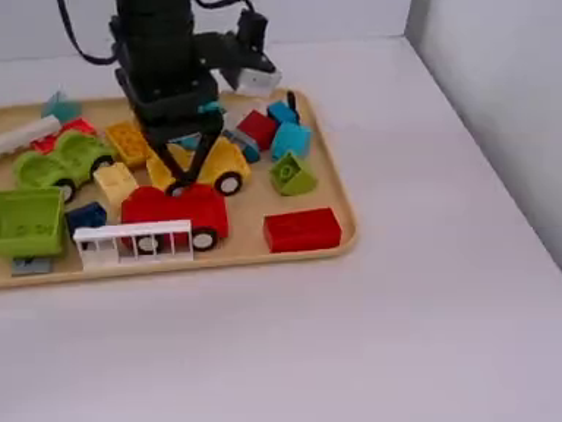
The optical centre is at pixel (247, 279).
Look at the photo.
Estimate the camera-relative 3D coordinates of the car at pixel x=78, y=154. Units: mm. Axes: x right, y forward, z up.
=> (-169, 571, 124)
